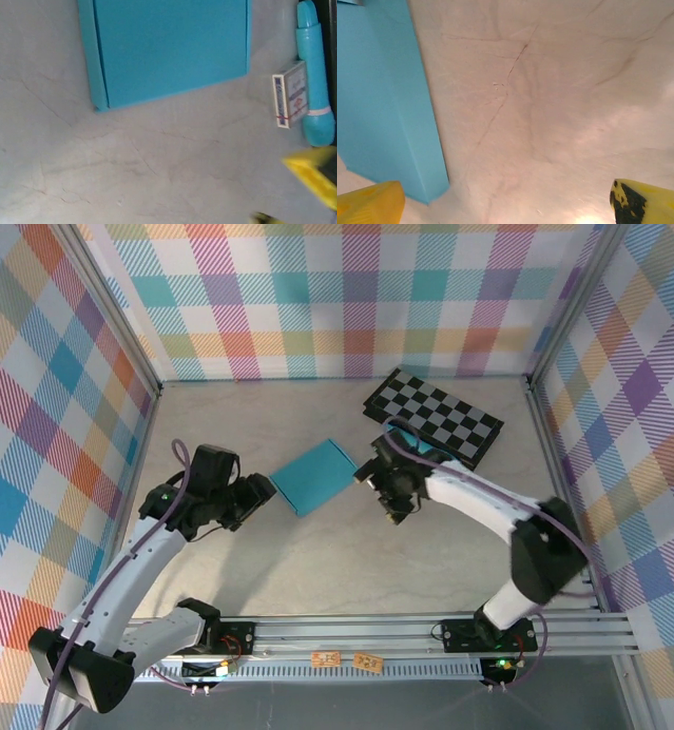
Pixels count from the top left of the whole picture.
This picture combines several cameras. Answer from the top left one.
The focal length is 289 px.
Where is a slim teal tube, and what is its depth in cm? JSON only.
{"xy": [312, 99], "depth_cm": 45.5}
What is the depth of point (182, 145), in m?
0.352
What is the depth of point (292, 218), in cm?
54.7
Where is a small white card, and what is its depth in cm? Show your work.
Position in the image: (289, 99)
Endpoints: (288, 66), (291, 125)
Span in pixels = sqrt((291 - 288)**2 + (125 - 66)**2) = 59 px
True span ~ 9.0 cm
Depth = focal length * true span / span in pixels = 289 * 9.0 / 59 = 44.1 cm
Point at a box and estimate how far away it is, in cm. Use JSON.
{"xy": [167, 26], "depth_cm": 27.4}
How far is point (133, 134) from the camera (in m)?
0.310
